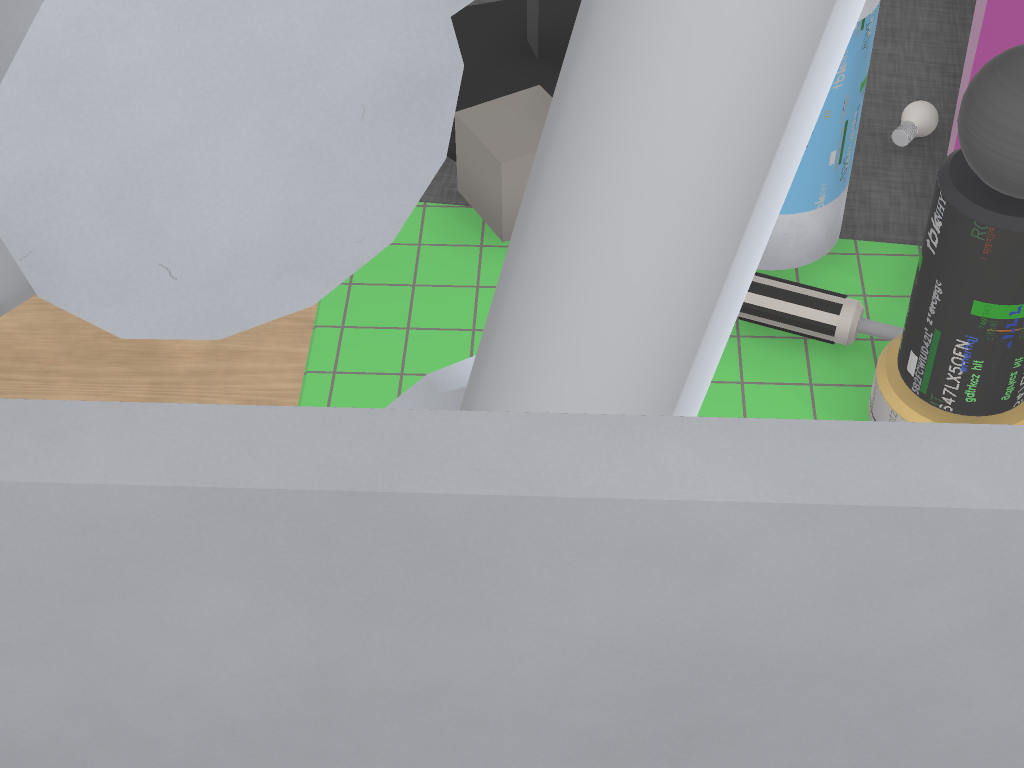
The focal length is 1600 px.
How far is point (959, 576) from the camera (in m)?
0.282
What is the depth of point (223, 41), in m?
0.307
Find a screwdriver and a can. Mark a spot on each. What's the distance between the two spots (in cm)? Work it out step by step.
Screwdriver: at (809, 311), depth ~ 84.8 cm
Can: at (967, 299), depth ~ 72.1 cm
Difference across the image ~ 4.8 cm
Depth difference = 84.8 - 72.1 = 12.7 cm
Total distance = sqrt(difference across the image**2 + depth difference**2) = sqrt(4.8**2 + 12.7**2) = 13.6 cm
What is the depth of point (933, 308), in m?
0.740
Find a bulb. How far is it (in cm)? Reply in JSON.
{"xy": [915, 122], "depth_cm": 97.5}
